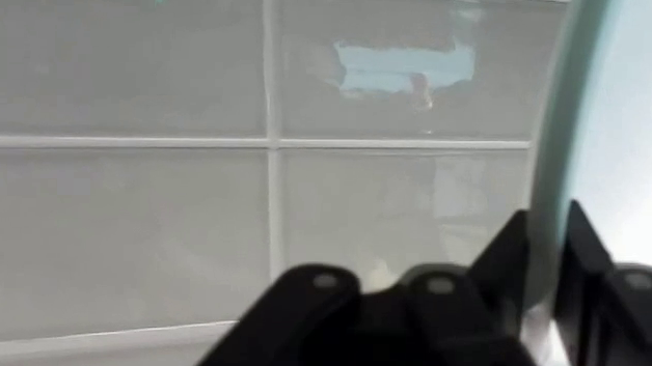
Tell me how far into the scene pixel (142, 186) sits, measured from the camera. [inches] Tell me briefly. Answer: From the lens, pixel (142, 186) is about 16.9 inches away.
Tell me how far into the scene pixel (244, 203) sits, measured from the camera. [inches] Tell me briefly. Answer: From the lens, pixel (244, 203) is about 17.6 inches away.
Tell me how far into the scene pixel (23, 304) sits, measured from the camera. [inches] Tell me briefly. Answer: From the lens, pixel (23, 304) is about 16.1 inches away.
